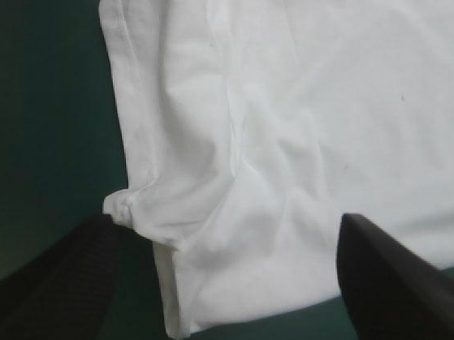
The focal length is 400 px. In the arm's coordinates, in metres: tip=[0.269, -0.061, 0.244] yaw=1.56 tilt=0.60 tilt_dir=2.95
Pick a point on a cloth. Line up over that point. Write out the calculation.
Cloth: pixel (296, 95)
Spot straight below the gripper: (205, 237)
Error right in the image ≈ 0.071 m
Error up in the image ≈ 0.102 m
Image right, in the arm's axes = (cos(yaw), sin(yaw)) = (cos(1.56), sin(1.56)) = (0.011, 1.000)
Image up, in the arm's axes = (-sin(yaw), cos(yaw)) = (-1.000, 0.011)
Move = error right × image right + error up × image up = 0.071 × (0.011, 1.000) + 0.102 × (-1.000, 0.011) = (-0.101, 0.072) m
New position = tip + move = (0.269, -0.061) + (-0.101, 0.072) = (0.168, 0.011) m
Distance to move = √((-0.101)² + 0.072²) = 0.124 m
Lined up before moving (within 0.02 m)? 0.124 ≥ 0.02, so no
